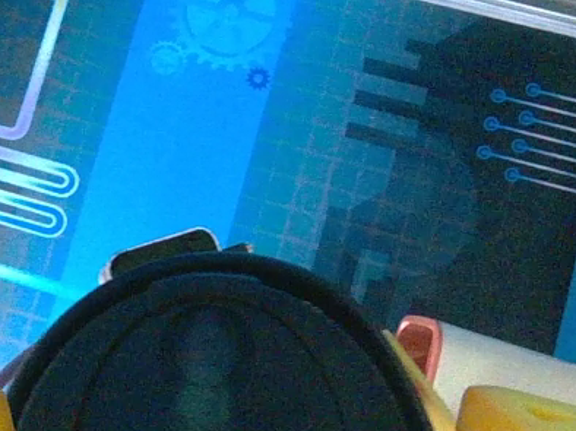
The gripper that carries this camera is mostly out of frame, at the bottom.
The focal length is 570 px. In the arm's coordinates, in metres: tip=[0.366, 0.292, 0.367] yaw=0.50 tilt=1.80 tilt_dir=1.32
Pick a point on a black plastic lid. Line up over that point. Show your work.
Black plastic lid: at (215, 418)
Going straight down, the gripper lands at: (232, 417)
Offset right in the picture ≈ -0.002 m
Offset up in the picture ≈ 0.005 m
Picture right, in the arm's axes = (cos(yaw), sin(yaw)) = (cos(0.50), sin(0.50)) = (0.878, 0.479)
Picture up, in the arm's axes = (-sin(yaw), cos(yaw)) = (-0.479, 0.878)
Move = offset right × picture right + offset up × picture up = -0.002 × (0.878, 0.479) + 0.005 × (-0.479, 0.878) = (-0.004, 0.003) m
Target = tip + move = (0.366, 0.292) + (-0.004, 0.003) = (0.362, 0.295) m
Length of the move = √((-0.004)² + 0.003²) = 0.005 m
Lined up to begin with (within 0.02 m)? 0.005 < 0.02, so yes
